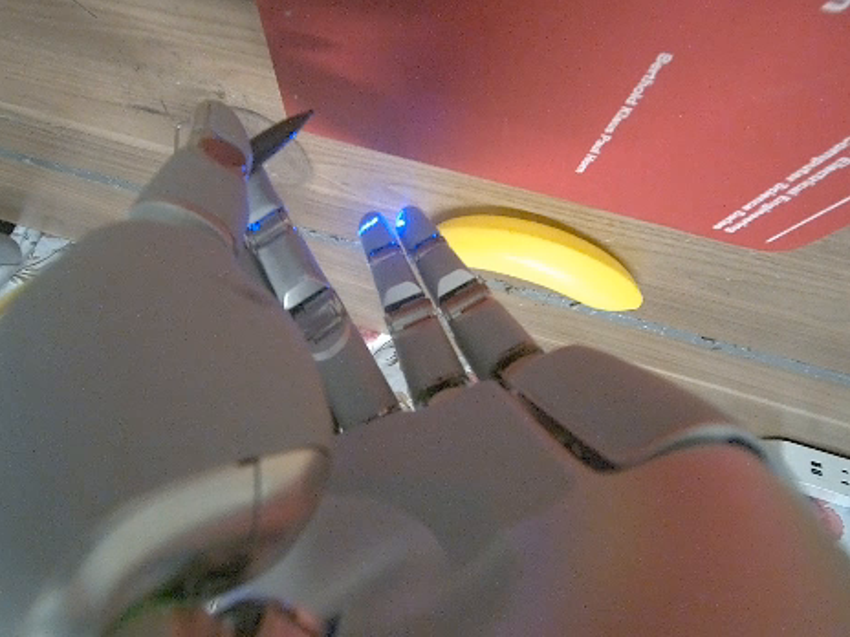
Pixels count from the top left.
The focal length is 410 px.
Query: Which of the banana or the red book could the wrist camera touch with a longer straight move?
Result: The banana
Query: Turning the picture 90 degrees anticlockwise into portrait, which half would hold the red book, the bottom or top?
Result: Top
Query: Pushed sideways the short way to the frame's border, which border does the red book hit, right or left?
Result: Right
